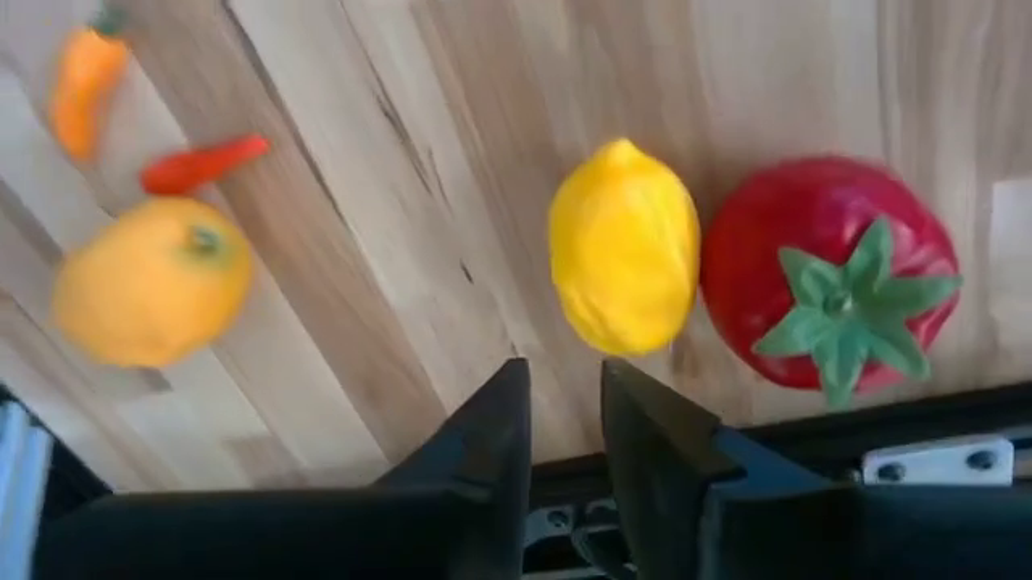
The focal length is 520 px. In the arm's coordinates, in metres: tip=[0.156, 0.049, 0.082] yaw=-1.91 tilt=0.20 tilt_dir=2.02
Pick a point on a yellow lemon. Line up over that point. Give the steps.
Yellow lemon: pixel (624, 245)
Spot straight below the gripper: (588, 271)
Gap right in the image ≈ 0.010 m
Gap up in the image ≈ 0.008 m
Image right, in the arm's axes = (cos(yaw), sin(yaw)) = (cos(-1.91), sin(-1.91)) = (-0.333, -0.943)
Image up, in the arm's axes = (-sin(yaw), cos(yaw)) = (0.943, -0.333)
Move = gap right × image right + gap up × image up = 0.010 × (-0.333, -0.943) + 0.008 × (0.943, -0.333) = (0.004, -0.012) m
Goal = tip + move = (0.156, 0.049) + (0.004, -0.012) = (0.160, 0.037) m
Length of the move = √(0.004² + (-0.012)²) = 0.013 m
Lined up before moving (within 0.02 m)? 0.013 < 0.02, so yes
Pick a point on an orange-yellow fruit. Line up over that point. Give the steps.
Orange-yellow fruit: pixel (152, 281)
Spot straight below the gripper: (588, 271)
Gap right in the image ≈ -0.140 m
Gap up in the image ≈ -0.011 m
Image right, in the arm's axes = (cos(yaw), sin(yaw)) = (cos(-1.91), sin(-1.91)) = (-0.333, -0.943)
Image up, in the arm's axes = (-sin(yaw), cos(yaw)) = (0.943, -0.333)
Move = gap right × image right + gap up × image up = -0.140 × (-0.333, -0.943) + (-0.011) × (0.943, -0.333) = (0.036, 0.136) m
Goal = tip + move = (0.156, 0.049) + (0.036, 0.136) = (0.192, 0.185) m
Length of the move = √(0.036² + 0.136²) = 0.141 m
Lined up before moving (within 0.02 m)? 0.141 ≥ 0.02, so no
